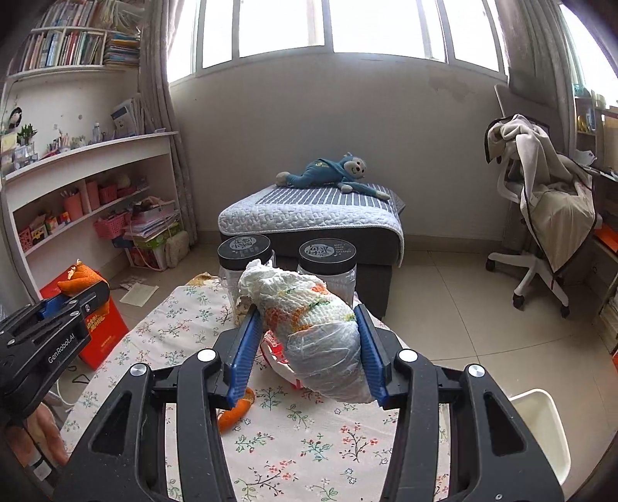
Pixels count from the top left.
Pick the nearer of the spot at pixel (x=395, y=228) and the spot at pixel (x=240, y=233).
The spot at pixel (x=395, y=228)

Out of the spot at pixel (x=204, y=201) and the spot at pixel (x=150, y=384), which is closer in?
The spot at pixel (x=150, y=384)

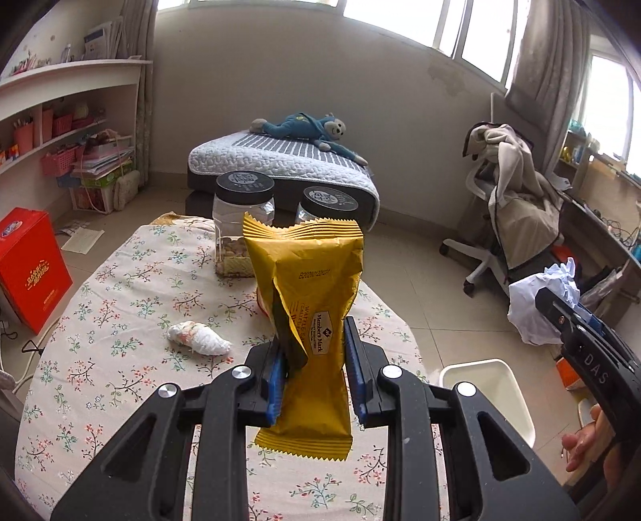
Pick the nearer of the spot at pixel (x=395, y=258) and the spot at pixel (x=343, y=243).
The spot at pixel (x=343, y=243)

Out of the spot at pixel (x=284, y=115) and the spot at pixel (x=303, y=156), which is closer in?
The spot at pixel (x=303, y=156)

